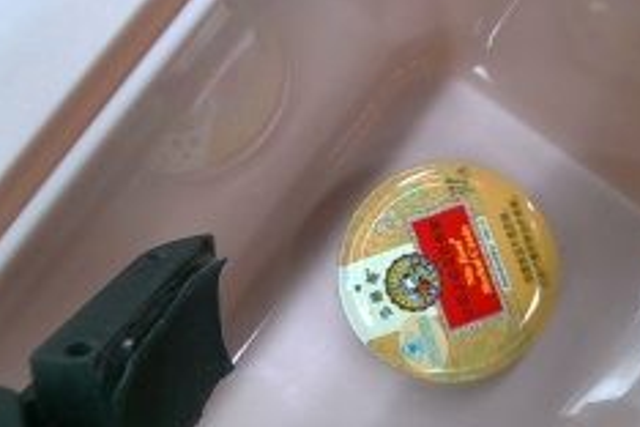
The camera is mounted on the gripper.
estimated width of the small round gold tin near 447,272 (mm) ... 67
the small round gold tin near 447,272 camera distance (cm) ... 18.5
